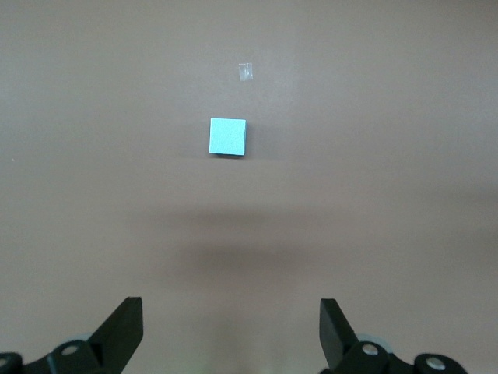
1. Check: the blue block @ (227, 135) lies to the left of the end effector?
yes
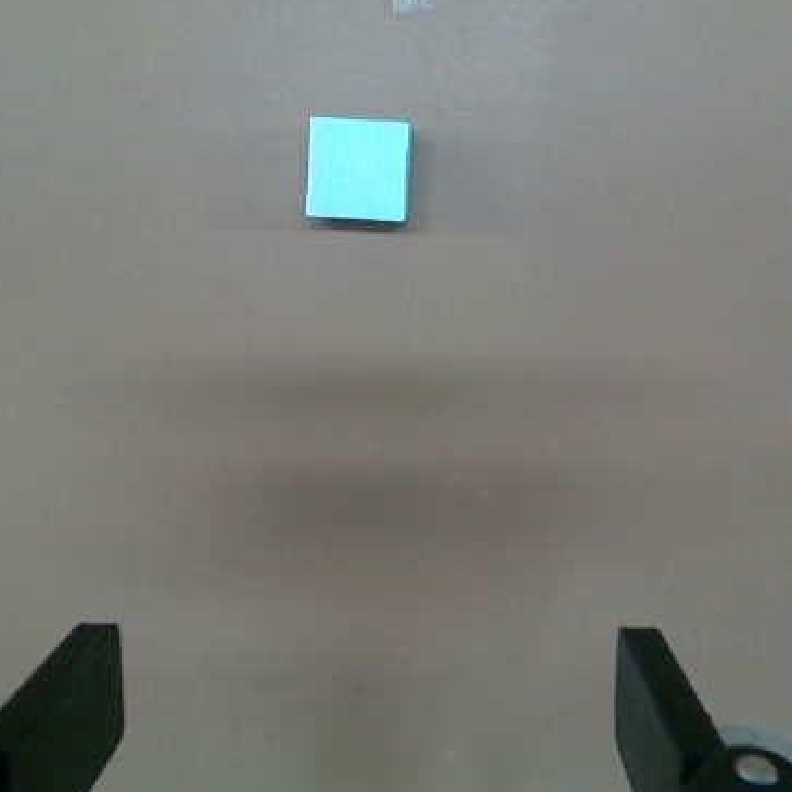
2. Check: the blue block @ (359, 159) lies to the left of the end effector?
yes
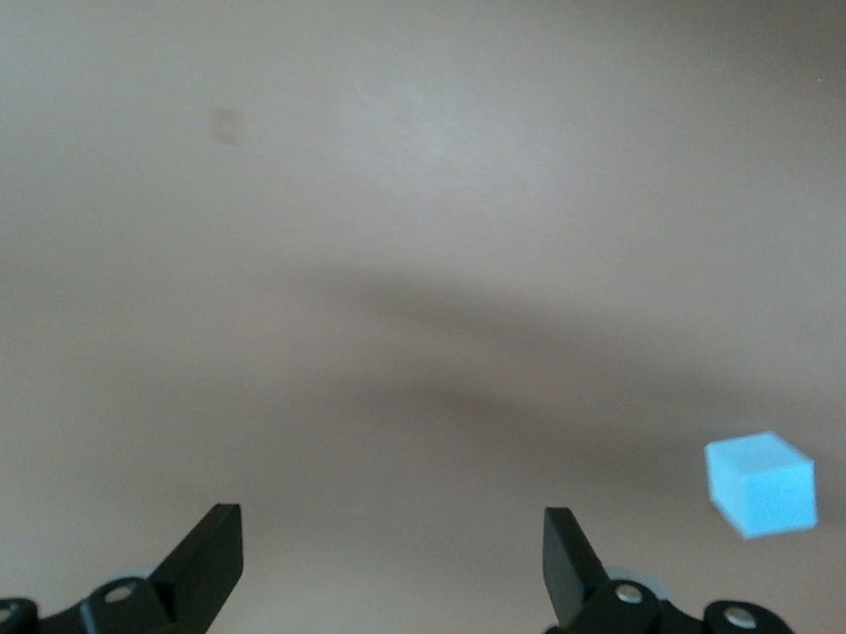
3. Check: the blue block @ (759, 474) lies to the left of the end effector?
no
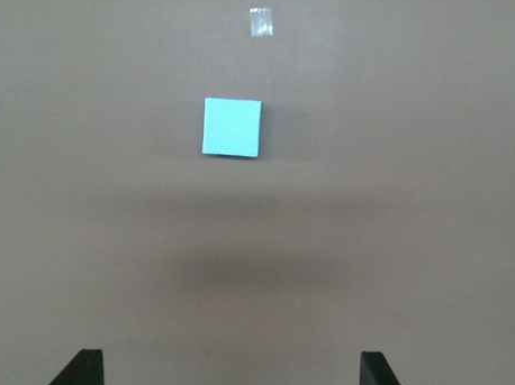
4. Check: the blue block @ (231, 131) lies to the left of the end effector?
yes
